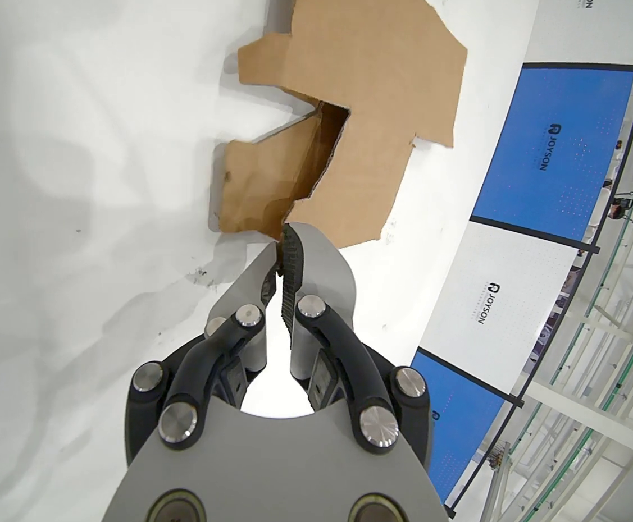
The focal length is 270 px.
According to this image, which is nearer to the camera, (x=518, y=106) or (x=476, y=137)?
(x=476, y=137)

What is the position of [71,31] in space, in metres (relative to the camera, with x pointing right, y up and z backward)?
(-0.071, 0.067, -0.062)

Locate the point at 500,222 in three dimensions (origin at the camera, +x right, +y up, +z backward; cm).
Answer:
(161.2, 34.2, -247.4)

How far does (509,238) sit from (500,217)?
20.3cm

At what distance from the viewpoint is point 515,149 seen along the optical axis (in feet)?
7.724

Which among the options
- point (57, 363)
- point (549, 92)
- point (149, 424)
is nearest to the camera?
point (149, 424)

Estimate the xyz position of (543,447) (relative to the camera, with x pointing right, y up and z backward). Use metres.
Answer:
(3.598, -2.963, -4.493)

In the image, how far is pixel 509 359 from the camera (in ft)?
8.181

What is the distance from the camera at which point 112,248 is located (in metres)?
0.095

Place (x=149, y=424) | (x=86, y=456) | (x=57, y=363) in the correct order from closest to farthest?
(x=149, y=424)
(x=57, y=363)
(x=86, y=456)

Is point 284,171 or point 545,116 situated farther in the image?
point 545,116

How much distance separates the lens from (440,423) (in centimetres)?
283.1

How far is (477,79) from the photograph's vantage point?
34.6 centimetres

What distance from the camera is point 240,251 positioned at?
0.143 m

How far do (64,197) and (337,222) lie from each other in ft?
0.474

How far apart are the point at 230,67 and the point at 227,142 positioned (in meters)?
0.031

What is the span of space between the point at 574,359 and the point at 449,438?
2.486 meters

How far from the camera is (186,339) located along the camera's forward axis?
0.139m

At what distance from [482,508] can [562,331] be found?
3.316 m

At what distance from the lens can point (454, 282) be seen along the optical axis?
2733mm

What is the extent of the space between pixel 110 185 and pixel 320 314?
0.279ft

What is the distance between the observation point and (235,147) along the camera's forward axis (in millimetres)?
112

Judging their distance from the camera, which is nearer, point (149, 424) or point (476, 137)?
point (149, 424)
